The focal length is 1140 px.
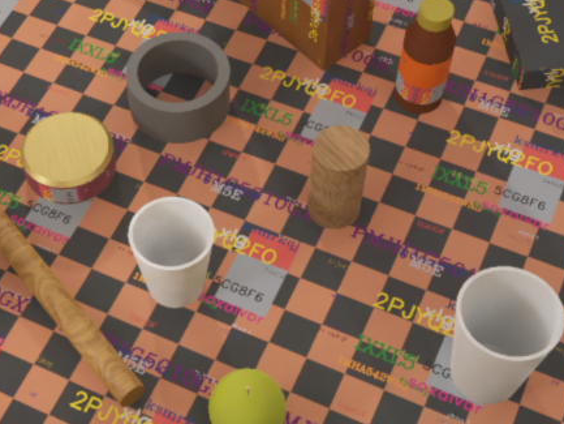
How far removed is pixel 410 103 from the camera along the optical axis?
3.564 ft

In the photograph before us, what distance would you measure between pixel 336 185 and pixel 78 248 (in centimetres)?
23.5

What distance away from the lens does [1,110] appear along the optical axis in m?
1.084

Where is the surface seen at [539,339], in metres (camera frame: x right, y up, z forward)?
(0.197, -0.098, 0.902)

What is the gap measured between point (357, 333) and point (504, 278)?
0.458ft

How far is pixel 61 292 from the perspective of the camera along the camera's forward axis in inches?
37.39

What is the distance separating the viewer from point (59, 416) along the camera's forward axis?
915 mm

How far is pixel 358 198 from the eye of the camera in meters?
0.999

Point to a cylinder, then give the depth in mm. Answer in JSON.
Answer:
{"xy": [338, 176], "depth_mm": 955}

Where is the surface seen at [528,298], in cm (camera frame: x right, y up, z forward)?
(18.8, -6.6, 89.9)

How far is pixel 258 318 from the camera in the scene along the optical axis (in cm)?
97.1

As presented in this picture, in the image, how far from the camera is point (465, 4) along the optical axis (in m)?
1.174

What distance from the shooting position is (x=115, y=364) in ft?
3.001
